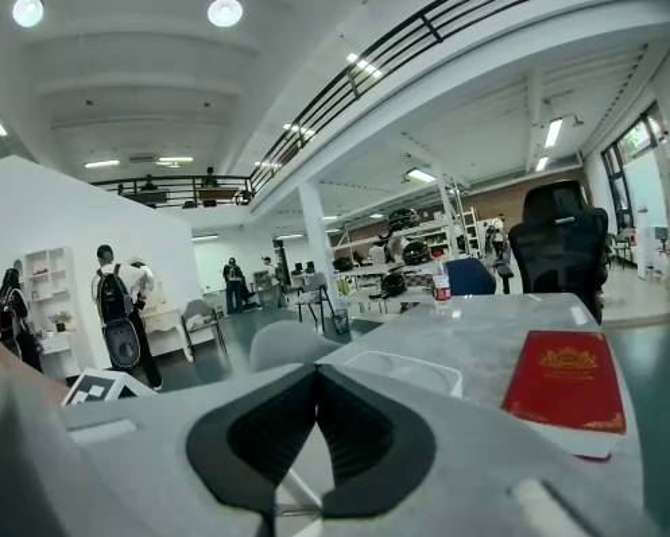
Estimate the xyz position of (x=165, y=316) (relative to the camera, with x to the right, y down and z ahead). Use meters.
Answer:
(-2.338, 0.676, 2.259)

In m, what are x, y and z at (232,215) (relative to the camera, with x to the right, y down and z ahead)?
(-2.589, -1.357, 4.711)

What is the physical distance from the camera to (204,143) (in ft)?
18.851

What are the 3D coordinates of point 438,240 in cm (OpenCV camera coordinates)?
(344.7, -90.6, 638.0)

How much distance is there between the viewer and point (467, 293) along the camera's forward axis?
4.199ft

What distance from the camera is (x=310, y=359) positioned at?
2.588 feet

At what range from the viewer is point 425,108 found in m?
1.751

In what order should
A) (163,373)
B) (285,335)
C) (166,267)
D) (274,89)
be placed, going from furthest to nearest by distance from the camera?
1. (274,89)
2. (166,267)
3. (163,373)
4. (285,335)

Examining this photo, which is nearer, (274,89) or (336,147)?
(336,147)

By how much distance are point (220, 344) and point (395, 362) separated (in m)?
3.395

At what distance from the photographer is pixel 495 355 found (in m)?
0.389

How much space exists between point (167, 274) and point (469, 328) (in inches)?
140.67

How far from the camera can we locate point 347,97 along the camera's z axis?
8.620ft

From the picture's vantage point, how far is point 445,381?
0.258m

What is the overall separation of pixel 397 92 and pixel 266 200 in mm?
3395

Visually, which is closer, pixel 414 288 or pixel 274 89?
pixel 414 288

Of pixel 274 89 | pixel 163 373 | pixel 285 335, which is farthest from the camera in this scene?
pixel 274 89

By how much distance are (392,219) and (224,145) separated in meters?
6.850

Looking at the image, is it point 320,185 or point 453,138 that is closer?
point 453,138

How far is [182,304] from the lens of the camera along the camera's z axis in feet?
8.701

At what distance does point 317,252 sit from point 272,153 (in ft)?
9.697

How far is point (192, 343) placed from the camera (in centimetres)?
277.9

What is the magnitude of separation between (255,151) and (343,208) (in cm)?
364.9
